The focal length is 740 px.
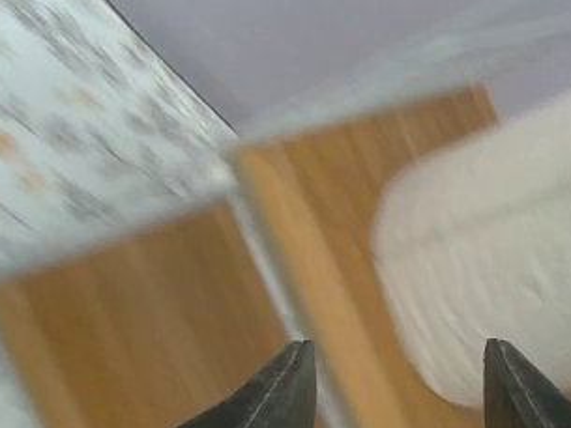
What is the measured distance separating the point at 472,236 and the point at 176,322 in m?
0.289

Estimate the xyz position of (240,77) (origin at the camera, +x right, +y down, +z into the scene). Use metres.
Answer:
(-0.032, -0.104, 0.584)

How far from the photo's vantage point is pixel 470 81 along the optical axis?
0.381 meters

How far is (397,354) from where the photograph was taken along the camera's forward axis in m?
0.277

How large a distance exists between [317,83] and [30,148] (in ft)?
0.672

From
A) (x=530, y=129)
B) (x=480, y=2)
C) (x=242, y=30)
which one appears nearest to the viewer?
(x=530, y=129)

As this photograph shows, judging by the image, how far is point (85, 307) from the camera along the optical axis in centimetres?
46.1

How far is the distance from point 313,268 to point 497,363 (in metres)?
0.144

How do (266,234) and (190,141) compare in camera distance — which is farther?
(190,141)

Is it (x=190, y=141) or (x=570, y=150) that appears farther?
(x=190, y=141)

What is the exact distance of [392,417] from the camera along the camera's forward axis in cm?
26.5

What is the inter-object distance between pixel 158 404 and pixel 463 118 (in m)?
0.261

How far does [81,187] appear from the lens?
1.632ft

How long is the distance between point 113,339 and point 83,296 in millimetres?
32

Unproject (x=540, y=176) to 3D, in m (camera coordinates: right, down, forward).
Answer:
(0.084, -0.013, 0.237)

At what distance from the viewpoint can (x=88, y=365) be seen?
0.452m

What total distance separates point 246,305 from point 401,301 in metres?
0.277

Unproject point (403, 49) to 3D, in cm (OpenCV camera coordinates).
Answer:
(8.3, -11.5, 51.6)

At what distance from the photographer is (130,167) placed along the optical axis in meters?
0.526

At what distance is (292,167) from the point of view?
0.271 metres

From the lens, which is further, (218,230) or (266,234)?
(218,230)

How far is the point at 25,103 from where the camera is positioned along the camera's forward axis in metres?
0.490

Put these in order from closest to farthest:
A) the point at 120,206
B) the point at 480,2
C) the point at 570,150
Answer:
the point at 570,150 < the point at 480,2 < the point at 120,206
